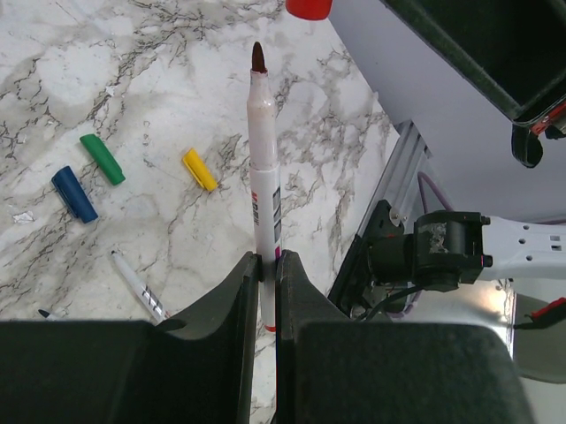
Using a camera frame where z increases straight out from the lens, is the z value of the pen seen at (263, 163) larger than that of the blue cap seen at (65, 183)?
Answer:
No
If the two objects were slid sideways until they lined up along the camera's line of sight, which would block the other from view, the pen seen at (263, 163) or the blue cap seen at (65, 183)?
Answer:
The pen
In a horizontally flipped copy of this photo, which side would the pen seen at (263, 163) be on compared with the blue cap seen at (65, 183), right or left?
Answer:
Left
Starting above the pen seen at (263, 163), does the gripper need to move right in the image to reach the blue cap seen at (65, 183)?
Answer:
No
